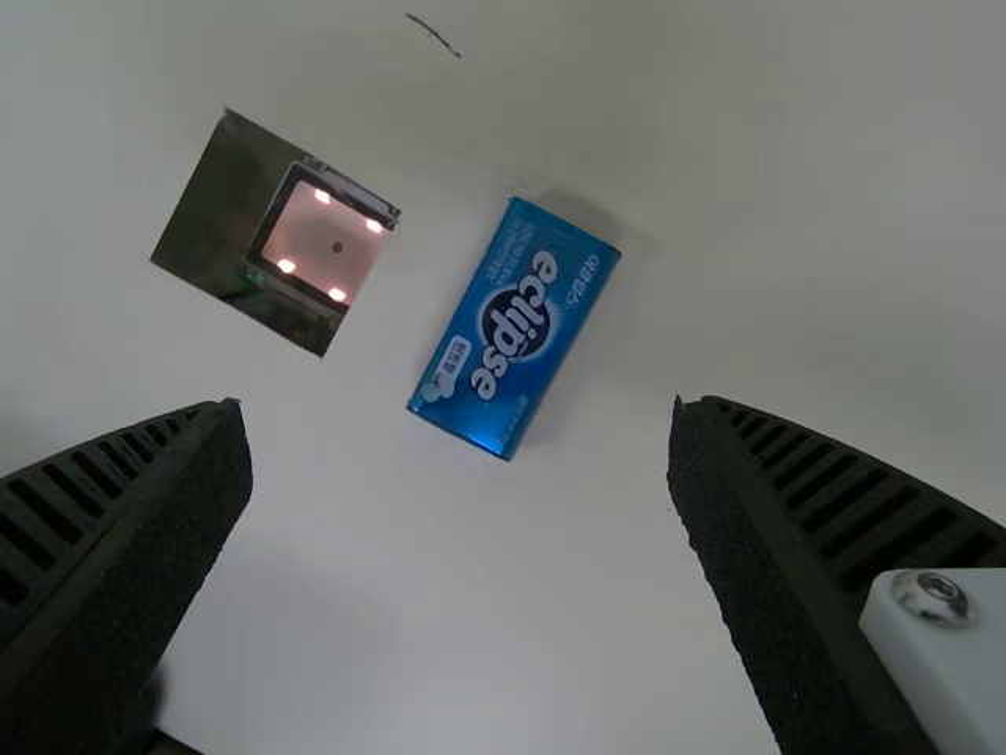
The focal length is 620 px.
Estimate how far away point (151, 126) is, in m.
0.213
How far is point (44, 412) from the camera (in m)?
0.226
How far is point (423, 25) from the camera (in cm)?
20.7
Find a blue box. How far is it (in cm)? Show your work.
Position in the image: (539, 279)
Edge pixels: (457, 436), (568, 224)
Span in the image = sqrt((568 - 457)^2 + (436 - 224)^2) = 239 px
True span: about 7.6 cm
Distance from the camera = focal length * true span / span in the image = 620 * 7.6 / 239 = 19.7 cm
